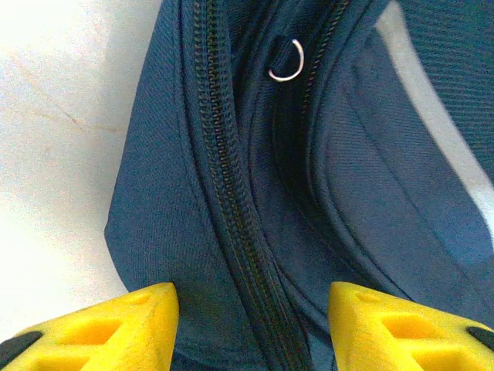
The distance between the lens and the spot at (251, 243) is 8.8 centimetres.
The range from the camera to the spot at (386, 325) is 7.1 centimetres.
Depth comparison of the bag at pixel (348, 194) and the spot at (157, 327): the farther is the bag at pixel (348, 194).
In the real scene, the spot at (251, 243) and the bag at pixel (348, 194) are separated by 7.6 centimetres, point to point.
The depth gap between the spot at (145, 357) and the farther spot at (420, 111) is 8.4 centimetres.
